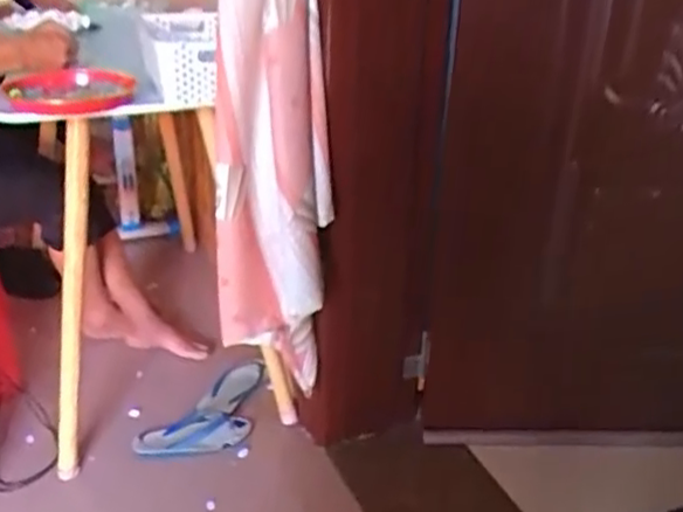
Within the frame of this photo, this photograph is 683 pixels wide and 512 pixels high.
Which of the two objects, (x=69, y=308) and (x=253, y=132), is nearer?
(x=253, y=132)

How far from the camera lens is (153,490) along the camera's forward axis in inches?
61.13

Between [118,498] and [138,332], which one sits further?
[138,332]

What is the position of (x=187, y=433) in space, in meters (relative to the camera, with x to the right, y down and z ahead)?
(-0.330, 0.380, 1.630)

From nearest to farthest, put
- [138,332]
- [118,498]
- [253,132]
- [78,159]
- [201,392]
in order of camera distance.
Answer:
[253,132] → [78,159] → [118,498] → [201,392] → [138,332]

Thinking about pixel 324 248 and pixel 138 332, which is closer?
pixel 324 248

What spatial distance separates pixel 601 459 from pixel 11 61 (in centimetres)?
144.4

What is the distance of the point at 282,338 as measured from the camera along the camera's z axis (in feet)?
4.942

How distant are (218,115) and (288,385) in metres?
0.653

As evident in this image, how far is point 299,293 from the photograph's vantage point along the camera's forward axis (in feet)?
4.337

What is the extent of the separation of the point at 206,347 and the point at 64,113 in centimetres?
79.6

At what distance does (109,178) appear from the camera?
95.09 inches

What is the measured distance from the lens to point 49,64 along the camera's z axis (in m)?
1.375

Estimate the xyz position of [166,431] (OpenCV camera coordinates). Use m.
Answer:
(-0.374, 0.376, 1.626)

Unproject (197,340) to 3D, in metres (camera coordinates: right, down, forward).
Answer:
(-0.365, 0.214, 1.917)

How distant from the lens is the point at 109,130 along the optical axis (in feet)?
7.664

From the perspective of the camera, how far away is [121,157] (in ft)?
7.728

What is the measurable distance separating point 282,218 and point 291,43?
28.3 centimetres

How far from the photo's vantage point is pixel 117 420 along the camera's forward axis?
5.498 ft

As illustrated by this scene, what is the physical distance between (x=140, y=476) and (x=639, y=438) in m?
1.058

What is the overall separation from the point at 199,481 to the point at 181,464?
51mm

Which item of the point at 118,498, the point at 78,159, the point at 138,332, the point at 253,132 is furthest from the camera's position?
the point at 138,332

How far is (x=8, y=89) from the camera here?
1234 millimetres
